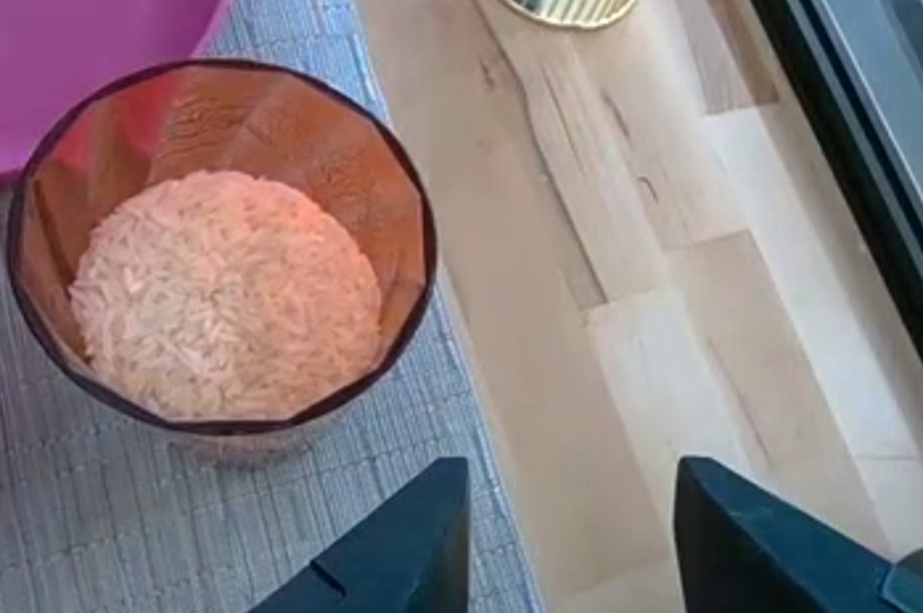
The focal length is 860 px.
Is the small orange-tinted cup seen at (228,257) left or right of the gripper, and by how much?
Left by 82 mm.
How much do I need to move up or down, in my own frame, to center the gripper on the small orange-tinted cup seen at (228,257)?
Up by 5 mm.
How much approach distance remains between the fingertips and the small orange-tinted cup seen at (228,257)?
118 mm.
